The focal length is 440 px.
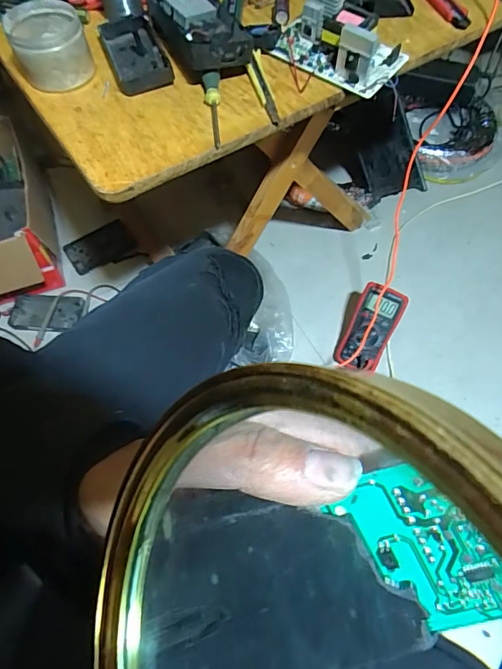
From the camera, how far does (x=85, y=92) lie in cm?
52.7

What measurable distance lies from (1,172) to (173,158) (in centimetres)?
81.8

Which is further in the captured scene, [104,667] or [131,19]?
[131,19]

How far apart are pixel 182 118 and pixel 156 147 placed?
0.181 ft

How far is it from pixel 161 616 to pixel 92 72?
0.607m

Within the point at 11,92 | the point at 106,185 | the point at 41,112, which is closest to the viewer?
the point at 106,185

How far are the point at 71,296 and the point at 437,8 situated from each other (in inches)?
34.43

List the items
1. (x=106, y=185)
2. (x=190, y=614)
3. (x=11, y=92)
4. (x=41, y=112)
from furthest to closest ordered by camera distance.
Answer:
(x=11, y=92)
(x=41, y=112)
(x=106, y=185)
(x=190, y=614)

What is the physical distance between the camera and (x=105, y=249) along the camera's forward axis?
110.1cm

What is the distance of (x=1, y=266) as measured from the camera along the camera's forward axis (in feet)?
3.017

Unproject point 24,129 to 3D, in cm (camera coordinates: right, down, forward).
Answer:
(-56.4, -51.7, 112.1)

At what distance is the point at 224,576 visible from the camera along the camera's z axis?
0.282 ft

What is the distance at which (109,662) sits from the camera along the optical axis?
0.087m

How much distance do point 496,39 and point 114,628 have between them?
1.638 meters

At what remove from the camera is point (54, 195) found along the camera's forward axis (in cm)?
121.3

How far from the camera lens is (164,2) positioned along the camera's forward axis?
52.3 centimetres

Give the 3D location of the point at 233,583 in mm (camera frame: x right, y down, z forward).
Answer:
(-3, 46, 86)

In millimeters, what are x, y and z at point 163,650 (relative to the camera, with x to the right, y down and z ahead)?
(-15, 57, 84)

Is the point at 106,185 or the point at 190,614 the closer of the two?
the point at 190,614

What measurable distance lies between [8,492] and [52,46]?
1.558 ft

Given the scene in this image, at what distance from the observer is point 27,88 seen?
529 millimetres

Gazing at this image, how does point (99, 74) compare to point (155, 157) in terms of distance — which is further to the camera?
point (99, 74)

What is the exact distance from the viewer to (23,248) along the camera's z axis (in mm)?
896
